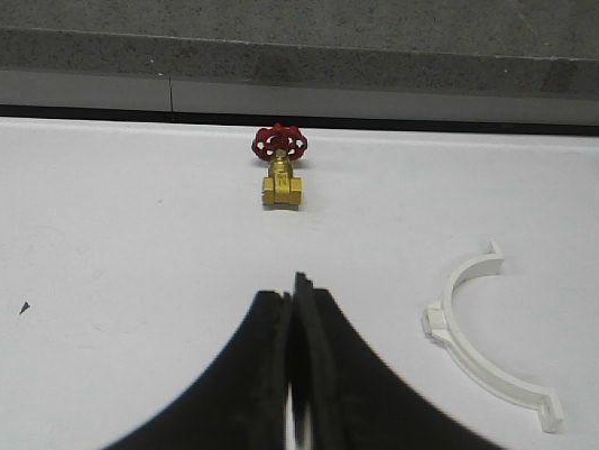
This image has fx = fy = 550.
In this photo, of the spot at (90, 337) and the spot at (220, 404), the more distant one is the spot at (90, 337).
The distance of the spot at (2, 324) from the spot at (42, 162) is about 17.8 cm.
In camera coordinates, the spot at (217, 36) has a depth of 50.4 cm.
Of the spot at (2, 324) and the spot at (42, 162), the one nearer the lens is the spot at (2, 324).
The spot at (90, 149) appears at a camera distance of 52.3 cm.
